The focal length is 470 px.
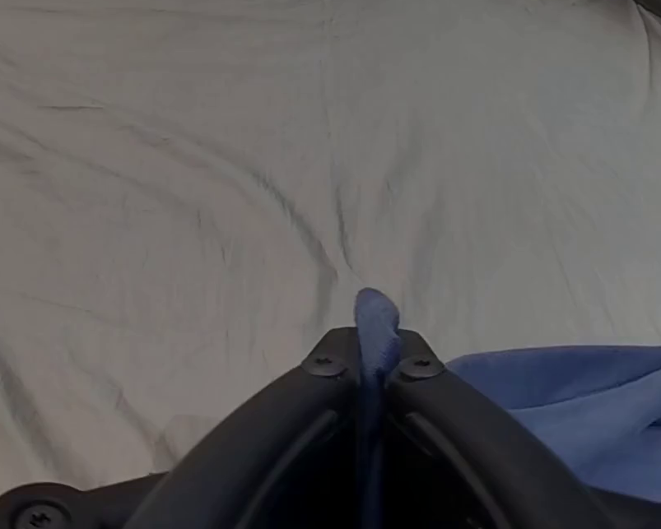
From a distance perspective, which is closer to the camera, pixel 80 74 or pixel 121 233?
pixel 121 233

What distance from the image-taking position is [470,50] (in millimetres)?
597

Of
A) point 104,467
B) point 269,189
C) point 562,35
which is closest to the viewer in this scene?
point 104,467

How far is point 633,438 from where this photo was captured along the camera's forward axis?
0.256m

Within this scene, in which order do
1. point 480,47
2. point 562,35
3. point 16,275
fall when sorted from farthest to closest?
point 562,35 → point 480,47 → point 16,275

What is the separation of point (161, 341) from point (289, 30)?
46.0 centimetres

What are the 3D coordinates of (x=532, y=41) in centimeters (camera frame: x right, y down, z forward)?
(33.4, -35.4, 65.4)

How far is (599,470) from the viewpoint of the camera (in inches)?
9.61

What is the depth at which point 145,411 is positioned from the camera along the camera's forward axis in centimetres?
26.2

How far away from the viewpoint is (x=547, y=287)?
1.144 feet

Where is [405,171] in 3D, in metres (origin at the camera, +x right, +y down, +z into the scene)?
(0.068, -0.084, 0.418)

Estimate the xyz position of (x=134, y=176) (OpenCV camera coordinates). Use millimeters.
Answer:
(-167, -66, 373)

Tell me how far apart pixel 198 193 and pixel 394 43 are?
0.378 meters

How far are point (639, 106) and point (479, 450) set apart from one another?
694mm

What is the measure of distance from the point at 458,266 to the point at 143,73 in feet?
1.275

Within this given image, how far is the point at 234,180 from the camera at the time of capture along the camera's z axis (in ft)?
1.264

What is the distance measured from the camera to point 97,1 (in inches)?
22.67

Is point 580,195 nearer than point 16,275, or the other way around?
point 16,275

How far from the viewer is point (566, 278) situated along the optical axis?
35.4 cm

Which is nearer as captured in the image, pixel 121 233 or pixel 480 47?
pixel 121 233

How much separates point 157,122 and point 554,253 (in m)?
0.381

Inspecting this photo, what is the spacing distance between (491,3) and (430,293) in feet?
2.271

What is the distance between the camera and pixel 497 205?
0.402 m
